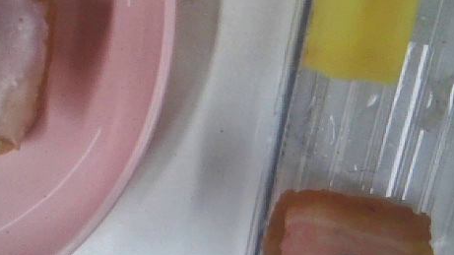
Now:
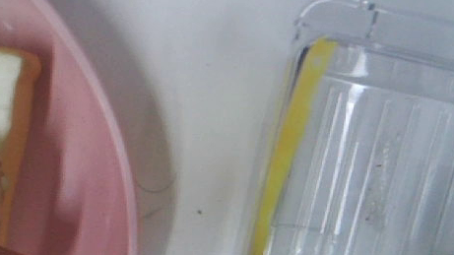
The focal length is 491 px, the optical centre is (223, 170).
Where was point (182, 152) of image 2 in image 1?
out of view
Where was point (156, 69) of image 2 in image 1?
out of view
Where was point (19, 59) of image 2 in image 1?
out of view
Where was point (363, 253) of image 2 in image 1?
[453, 38]
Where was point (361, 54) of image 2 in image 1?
out of view
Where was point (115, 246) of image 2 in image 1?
[153, 7]
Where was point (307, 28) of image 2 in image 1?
out of view
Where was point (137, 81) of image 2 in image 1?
out of view
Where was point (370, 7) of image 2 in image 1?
out of view
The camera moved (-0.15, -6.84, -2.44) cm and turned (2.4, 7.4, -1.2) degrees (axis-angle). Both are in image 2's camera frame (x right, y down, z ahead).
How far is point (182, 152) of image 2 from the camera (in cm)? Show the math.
Match in image 1: out of view, so can't triangulate
Depth ≈ 18.6 cm
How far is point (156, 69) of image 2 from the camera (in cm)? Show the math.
Match in image 1: out of view, so can't triangulate
Depth ≈ 18.0 cm
